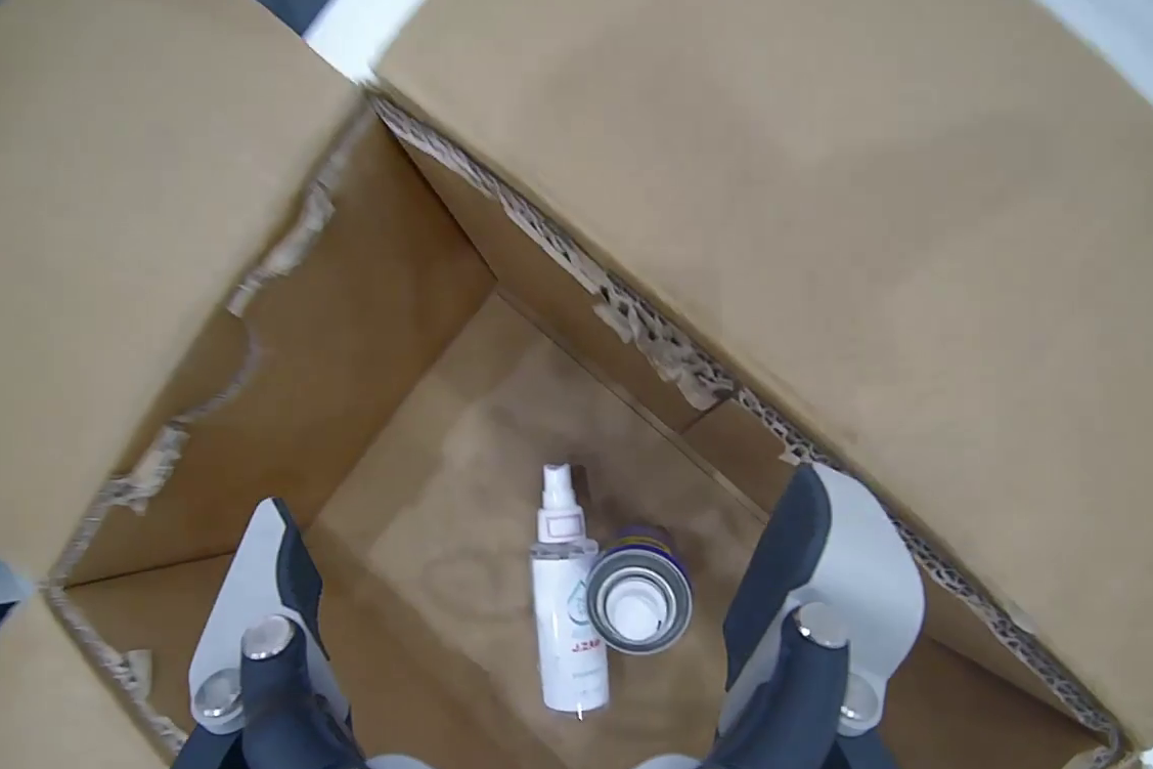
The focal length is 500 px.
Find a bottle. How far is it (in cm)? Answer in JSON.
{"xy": [573, 656], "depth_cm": 26.4}
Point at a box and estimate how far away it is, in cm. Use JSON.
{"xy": [714, 210], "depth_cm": 13.7}
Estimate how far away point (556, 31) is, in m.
0.145
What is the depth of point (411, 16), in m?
0.156
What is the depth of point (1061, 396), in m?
0.119
